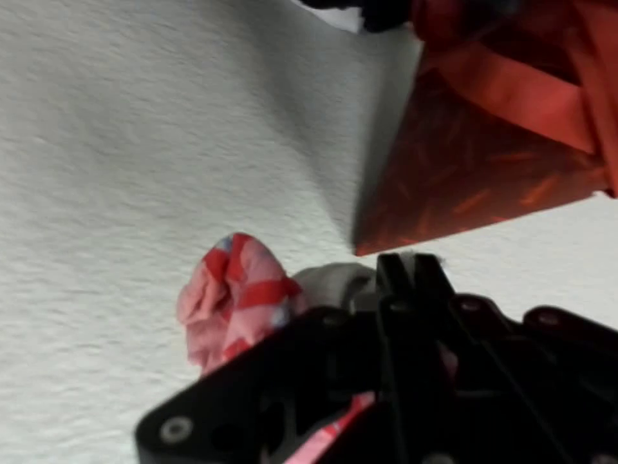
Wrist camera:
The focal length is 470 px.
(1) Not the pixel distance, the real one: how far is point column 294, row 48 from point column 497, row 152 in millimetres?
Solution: The distance is about 208 millimeters.
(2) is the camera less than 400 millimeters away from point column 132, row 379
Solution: Yep.
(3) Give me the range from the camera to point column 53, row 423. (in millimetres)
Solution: It's roughly 232 millimeters from the lens.
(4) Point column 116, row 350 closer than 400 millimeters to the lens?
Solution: Yep.
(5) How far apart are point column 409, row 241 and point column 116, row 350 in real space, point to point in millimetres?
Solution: Looks like 205 millimeters.
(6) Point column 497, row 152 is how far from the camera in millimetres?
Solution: Roughly 272 millimeters.
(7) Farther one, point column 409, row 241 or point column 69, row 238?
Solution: Point column 409, row 241 is further.
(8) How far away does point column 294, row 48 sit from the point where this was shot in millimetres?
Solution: The depth is 401 millimeters.
